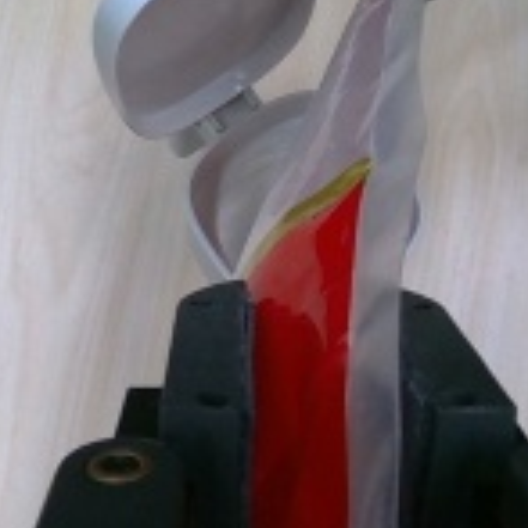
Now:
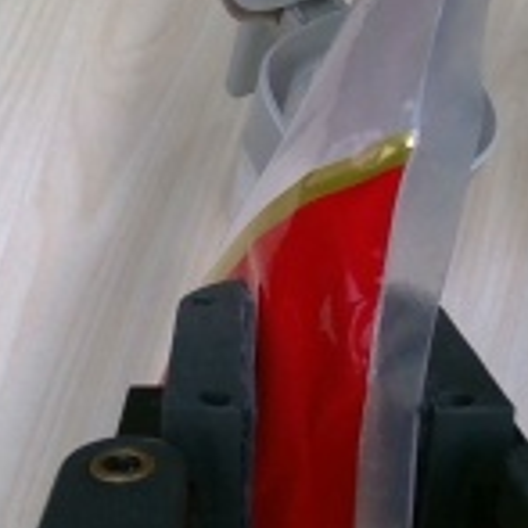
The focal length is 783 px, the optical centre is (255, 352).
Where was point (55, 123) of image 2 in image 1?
[17, 201]
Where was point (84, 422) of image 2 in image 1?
hidden
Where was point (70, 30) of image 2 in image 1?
[15, 97]
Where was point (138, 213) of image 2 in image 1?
[108, 281]
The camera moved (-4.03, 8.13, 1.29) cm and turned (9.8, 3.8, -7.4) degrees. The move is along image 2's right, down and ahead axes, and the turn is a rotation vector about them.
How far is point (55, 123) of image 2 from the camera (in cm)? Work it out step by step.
Match in image 1: (17, 201)
Lens distortion: small
Corrected for the turn = (17, 201) rotated by (-9.8, -3.8, 7.4) degrees = (-22, 302)
Parallax in y = 302 - 123 = 179 px
Pixels from centre = 302 - 352 = -50 px
Depth = (focal length * move down - pixels from centre * move ahead) / parallax = (783 * 8.13 - (-50) * 1.29) / 179 = (6365.79 - (-64.5)) / 179 = 6430.29 / 179 = 35.9 cm
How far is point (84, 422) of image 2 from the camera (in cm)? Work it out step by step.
Match in image 1: hidden, so can't triangulate
Depth ≈ 32.0 cm
